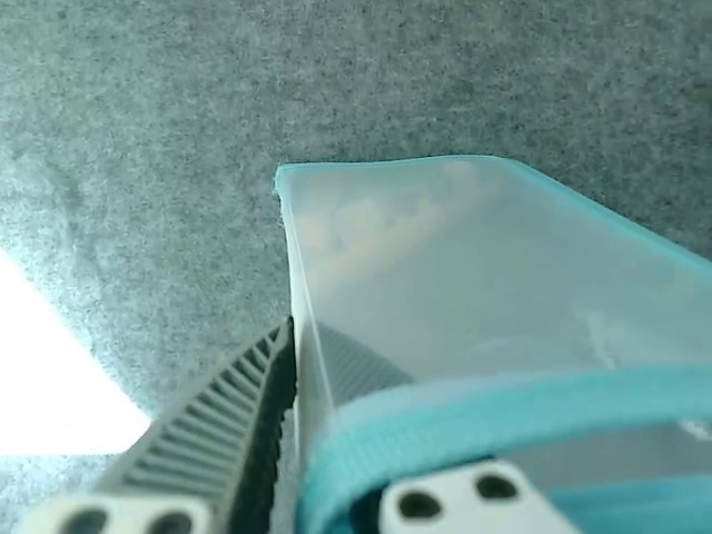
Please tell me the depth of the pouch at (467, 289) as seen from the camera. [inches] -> 8.0 in
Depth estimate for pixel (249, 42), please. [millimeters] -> 265 mm
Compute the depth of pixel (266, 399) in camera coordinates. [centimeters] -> 10.8 cm
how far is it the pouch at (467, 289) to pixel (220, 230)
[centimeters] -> 13.5 cm
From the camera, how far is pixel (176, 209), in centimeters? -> 26.6 cm
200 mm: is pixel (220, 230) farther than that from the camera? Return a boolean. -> true
